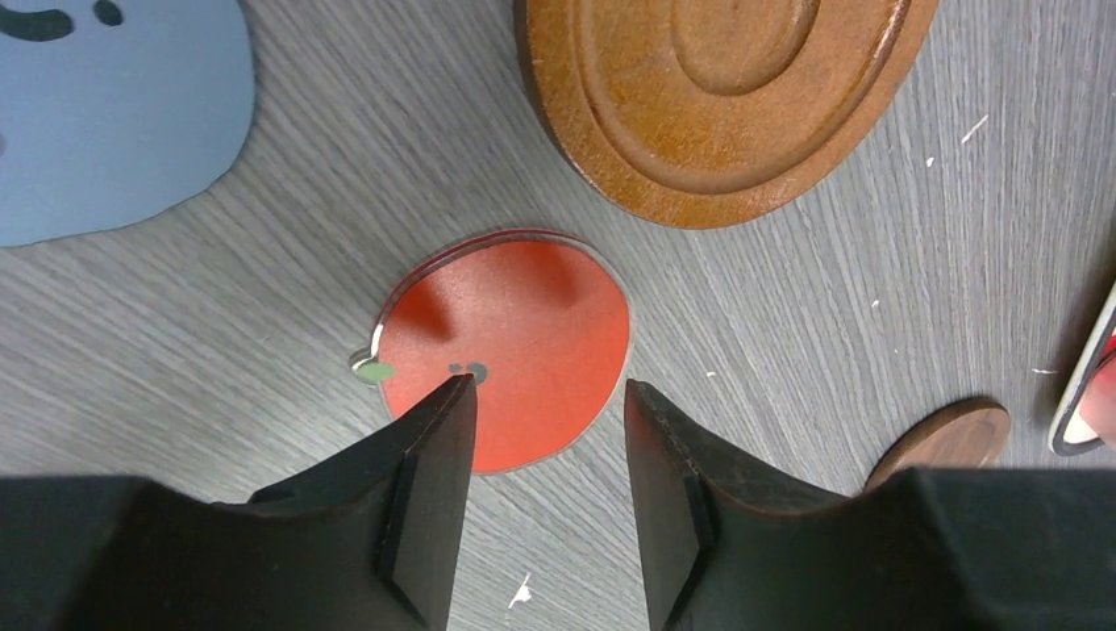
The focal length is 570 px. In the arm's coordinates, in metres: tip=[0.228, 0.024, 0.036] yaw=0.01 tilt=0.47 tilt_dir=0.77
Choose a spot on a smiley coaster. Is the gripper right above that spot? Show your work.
Smiley coaster: at (125, 78)
Where the gripper would land: (519, 340)
Gap right in the image ≈ -0.074 m
Gap up in the image ≈ 0.077 m
Image right, in the arm's axes = (cos(yaw), sin(yaw)) = (cos(0.01), sin(0.01)) = (1.000, 0.010)
Image up, in the arm's axes = (-sin(yaw), cos(yaw)) = (-0.010, 1.000)
Move = gap right * image right + gap up * image up = -0.074 * (1.000, 0.010) + 0.077 * (-0.010, 1.000) = (-0.075, 0.076) m
Goal = tip + move = (0.228, 0.024) + (-0.075, 0.076) = (0.153, 0.100) m
Distance to move = sqrt((-0.075)^2 + 0.076^2) = 0.107 m
Lined up (within 0.02 m)? 0.107 >= 0.02, so no
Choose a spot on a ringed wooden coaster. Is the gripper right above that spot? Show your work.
Ringed wooden coaster: at (711, 99)
Where the gripper would land: (519, 340)
Gap right in the image ≈ 0.050 m
Gap up in the image ≈ 0.066 m
Image right, in the arm's axes = (cos(yaw), sin(yaw)) = (cos(0.01), sin(0.01)) = (1.000, 0.010)
Image up, in the arm's axes = (-sin(yaw), cos(yaw)) = (-0.010, 1.000)
Move = gap right * image right + gap up * image up = 0.050 * (1.000, 0.010) + 0.066 * (-0.010, 1.000) = (0.049, 0.067) m
Goal = tip + move = (0.228, 0.024) + (0.049, 0.067) = (0.277, 0.091) m
Distance to move = sqrt(0.049^2 + 0.067^2) = 0.083 m
Lined up (within 0.02 m)? 0.083 >= 0.02, so no
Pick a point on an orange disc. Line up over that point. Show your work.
Orange disc: at (506, 312)
Where the gripper would land: (519, 340)
Gap right in the image ≈ -0.004 m
Gap up in the image ≈ 0.010 m
Image right, in the arm's axes = (cos(yaw), sin(yaw)) = (cos(0.01), sin(0.01)) = (1.000, 0.010)
Image up, in the arm's axes = (-sin(yaw), cos(yaw)) = (-0.010, 1.000)
Move = gap right * image right + gap up * image up = -0.004 * (1.000, 0.010) + 0.010 * (-0.010, 1.000) = (-0.004, 0.010) m
Goal = tip + move = (0.228, 0.024) + (-0.004, 0.010) = (0.224, 0.034) m
Distance to move = sqrt((-0.004)^2 + 0.010^2) = 0.011 m
Already lined up (within 0.02 m)? 0.011 < 0.02, so yes
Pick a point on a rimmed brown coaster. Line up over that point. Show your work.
Rimmed brown coaster: at (958, 439)
Where the gripper would land: (519, 340)
Gap right in the image ≈ 0.231 m
Gap up in the image ≈ -0.113 m
Image right, in the arm's axes = (cos(yaw), sin(yaw)) = (cos(0.01), sin(0.01)) = (1.000, 0.010)
Image up, in the arm's axes = (-sin(yaw), cos(yaw)) = (-0.010, 1.000)
Move = gap right * image right + gap up * image up = 0.231 * (1.000, 0.010) + (-0.113) * (-0.010, 1.000) = (0.232, -0.111) m
Goal = tip + move = (0.228, 0.024) + (0.232, -0.111) = (0.460, -0.087) m
Distance to move = sqrt(0.232^2 + (-0.111)^2) = 0.257 m
Already lined up (within 0.02 m)? 0.257 >= 0.02, so no
